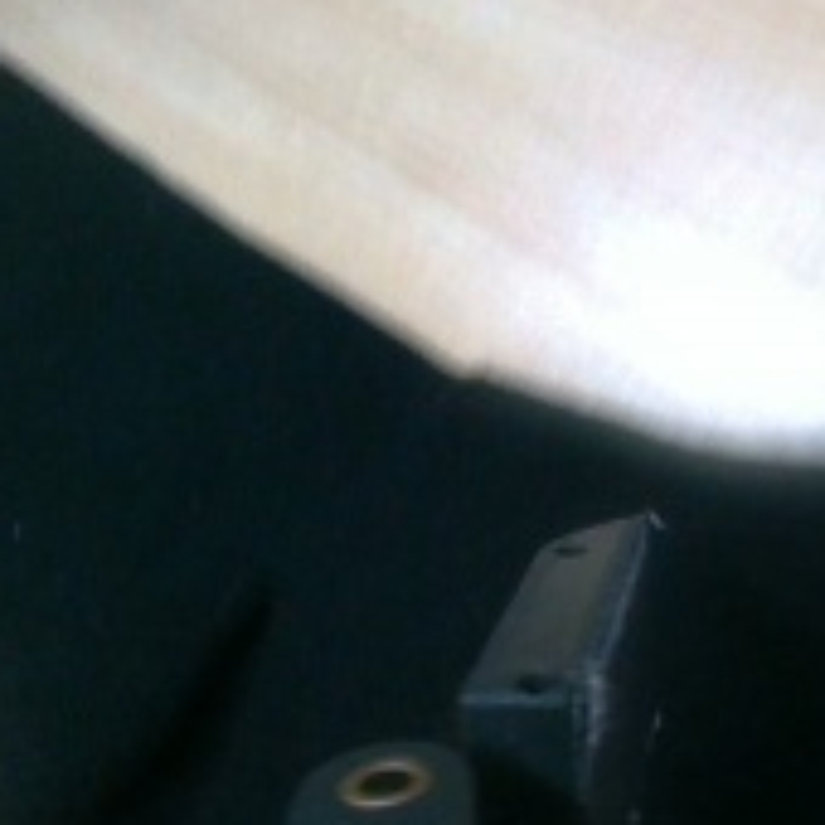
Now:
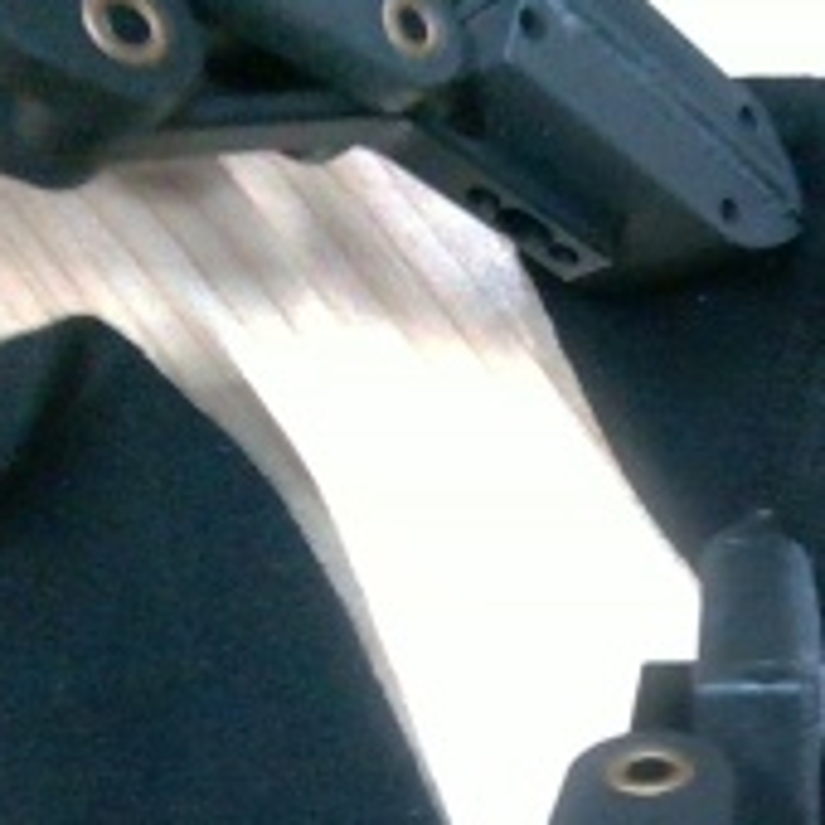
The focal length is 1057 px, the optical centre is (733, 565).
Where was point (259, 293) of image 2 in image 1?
out of view
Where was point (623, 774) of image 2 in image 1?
on the gripper
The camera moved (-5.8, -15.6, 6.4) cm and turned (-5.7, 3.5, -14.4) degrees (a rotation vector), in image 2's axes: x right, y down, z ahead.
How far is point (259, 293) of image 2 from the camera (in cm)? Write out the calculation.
In image 1: out of view, so can't triangulate
Estimated depth ≈ 13.1 cm
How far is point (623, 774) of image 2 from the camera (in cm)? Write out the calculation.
In image 1: it moves with the camera, so can't triangulate
Estimated depth ≈ 6.9 cm
